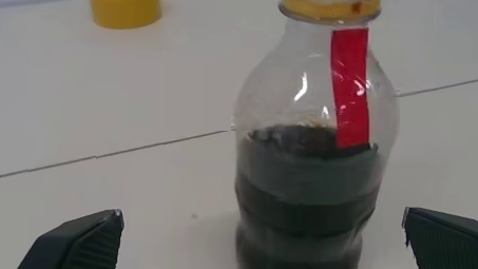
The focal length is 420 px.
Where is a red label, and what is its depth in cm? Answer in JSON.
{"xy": [349, 43], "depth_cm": 13.0}
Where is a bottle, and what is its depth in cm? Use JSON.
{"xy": [317, 112], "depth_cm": 14.3}
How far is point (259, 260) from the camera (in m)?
0.20
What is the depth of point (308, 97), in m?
0.14
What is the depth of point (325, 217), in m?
0.16
